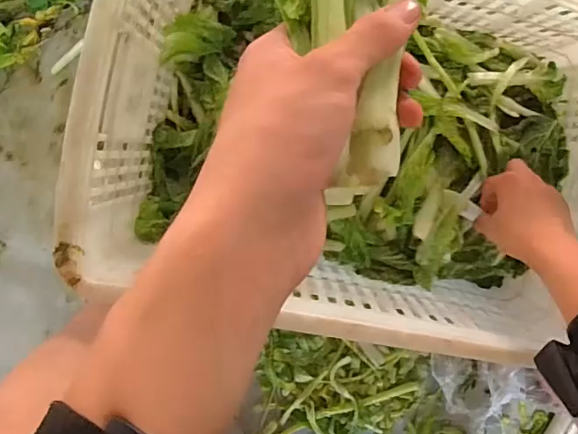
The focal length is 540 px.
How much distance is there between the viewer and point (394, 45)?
228mm

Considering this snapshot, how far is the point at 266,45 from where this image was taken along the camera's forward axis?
0.794ft

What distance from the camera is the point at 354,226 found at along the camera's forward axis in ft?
1.976

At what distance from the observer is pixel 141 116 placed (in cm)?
58.6

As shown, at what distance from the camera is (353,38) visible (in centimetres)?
21.5

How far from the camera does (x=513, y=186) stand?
19.57 inches

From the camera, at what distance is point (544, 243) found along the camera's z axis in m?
0.447

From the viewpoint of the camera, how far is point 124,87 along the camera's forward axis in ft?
1.645

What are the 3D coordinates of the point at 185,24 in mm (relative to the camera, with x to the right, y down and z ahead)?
(-122, -214, 570)

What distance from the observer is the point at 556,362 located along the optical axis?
0.395m
